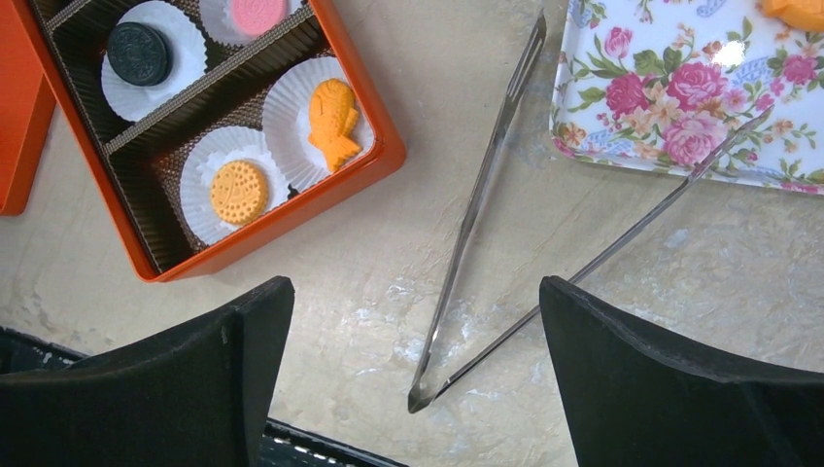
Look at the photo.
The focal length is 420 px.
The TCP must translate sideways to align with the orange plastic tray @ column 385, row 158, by 0.020 m to the left.
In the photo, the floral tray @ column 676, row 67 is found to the right of the gripper.
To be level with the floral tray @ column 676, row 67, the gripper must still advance 0.165 m.
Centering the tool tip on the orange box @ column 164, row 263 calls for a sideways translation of 0.184 m to the left.
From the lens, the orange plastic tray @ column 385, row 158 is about 0.264 m away.
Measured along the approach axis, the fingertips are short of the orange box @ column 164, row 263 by 0.096 m.
